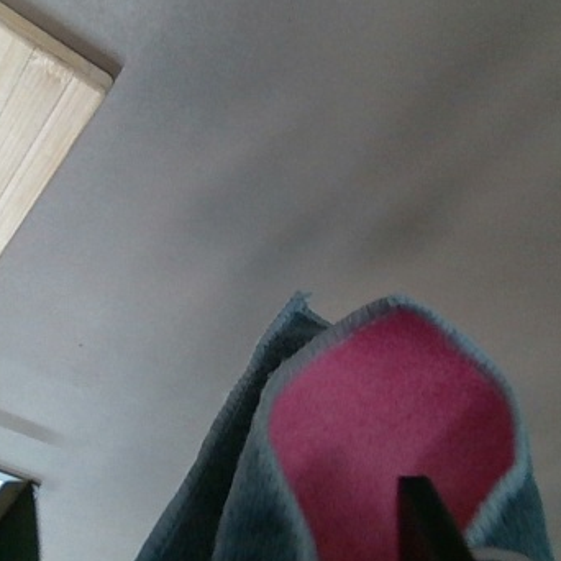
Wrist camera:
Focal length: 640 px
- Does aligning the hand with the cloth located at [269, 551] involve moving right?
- Yes
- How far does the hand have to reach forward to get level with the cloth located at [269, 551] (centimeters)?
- Around 1.5 centimeters forward.
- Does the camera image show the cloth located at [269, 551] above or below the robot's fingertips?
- The cloth located at [269, 551] appears below the robot's fingertips in the camera image.
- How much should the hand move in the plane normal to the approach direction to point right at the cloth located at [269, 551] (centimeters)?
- It's 1.3 centimeters right and 2.7 centimeters down.
